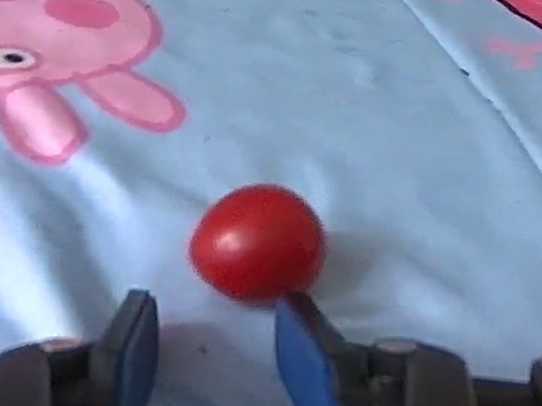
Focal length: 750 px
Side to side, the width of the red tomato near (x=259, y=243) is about thirty millimetres.
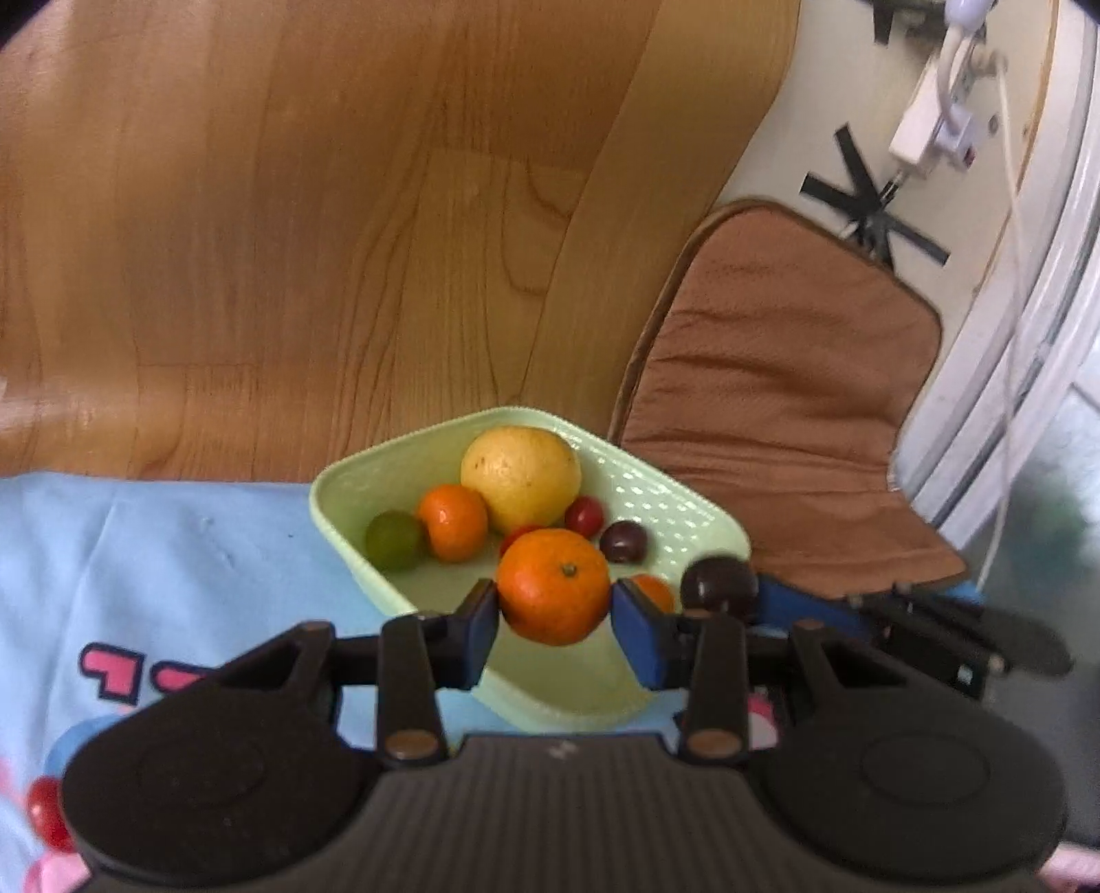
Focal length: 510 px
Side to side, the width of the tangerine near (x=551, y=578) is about thirty-two millimetres.
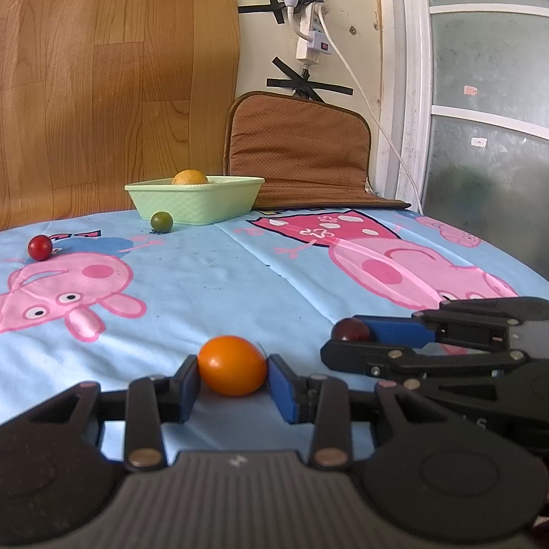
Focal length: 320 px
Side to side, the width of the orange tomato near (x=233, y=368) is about thirty-one millimetres.
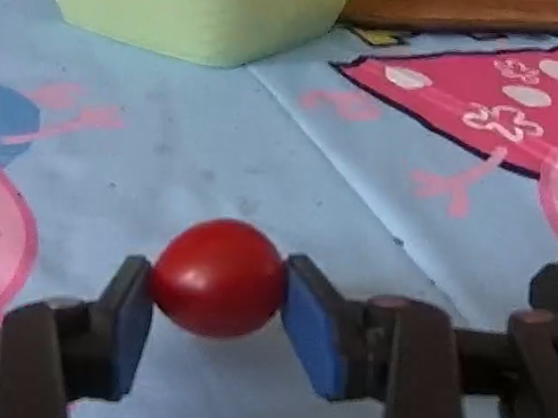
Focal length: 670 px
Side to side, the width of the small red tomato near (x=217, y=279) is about twenty-eight millimetres.
